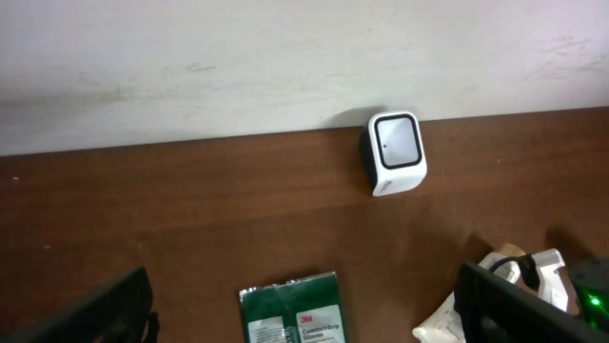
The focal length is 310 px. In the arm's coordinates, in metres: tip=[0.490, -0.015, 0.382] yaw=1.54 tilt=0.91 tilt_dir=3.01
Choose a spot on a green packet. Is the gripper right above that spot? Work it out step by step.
Green packet: pixel (292, 311)
Where the gripper would land: (272, 312)
Gap right in the image ≈ 0.028 m
Gap up in the image ≈ 0.001 m
Image right, in the arm's axes = (cos(yaw), sin(yaw)) = (cos(1.54), sin(1.54)) = (0.031, 1.000)
Image up, in the arm's axes = (-sin(yaw), cos(yaw)) = (-1.000, 0.031)
Move = gap right × image right + gap up × image up = 0.028 × (0.031, 1.000) + 0.001 × (-1.000, 0.031) = (0.000, 0.028) m
Target = tip + move = (0.490, -0.015) + (0.000, 0.028) = (0.490, 0.013) m
Distance to move = √(0.000² + 0.028²) = 0.028 m
Lined up (within 0.02 m)? 0.028 ≥ 0.02, so no
